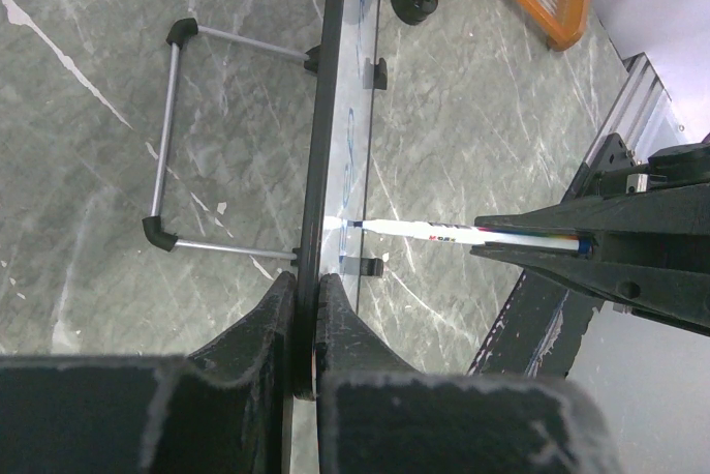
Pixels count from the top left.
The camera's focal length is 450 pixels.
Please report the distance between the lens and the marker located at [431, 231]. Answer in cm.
24.6 cm
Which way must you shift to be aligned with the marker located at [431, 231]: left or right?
right
